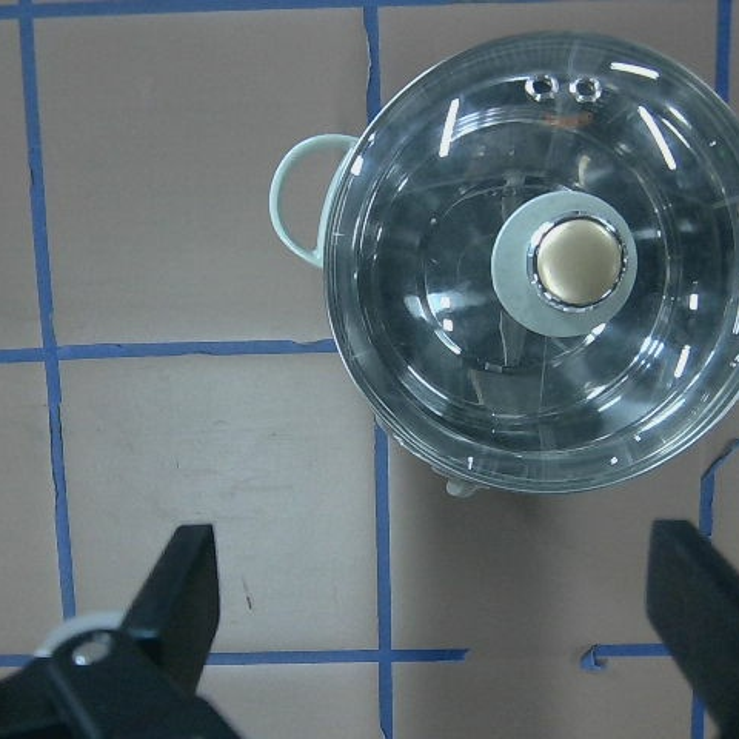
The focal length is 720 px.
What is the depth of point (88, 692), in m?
0.090
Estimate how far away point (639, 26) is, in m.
0.491
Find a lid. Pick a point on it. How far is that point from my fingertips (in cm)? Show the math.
Where the fingertips would meet: at (430, 541), depth ≈ 15.9 cm
Lid: at (553, 230), depth ≈ 31.8 cm
Forward = object depth − fingertip depth = 31.8 − 15.9 = 15.9 cm
Right of the fingertips ≈ 6.6 cm
Down from the fingertips ≈ -9.9 cm
Distance = √(forward² + right² + down²) = √(15.9² + 6.6² + (-9.9)²) = 19.9 cm
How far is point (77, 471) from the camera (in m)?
0.531
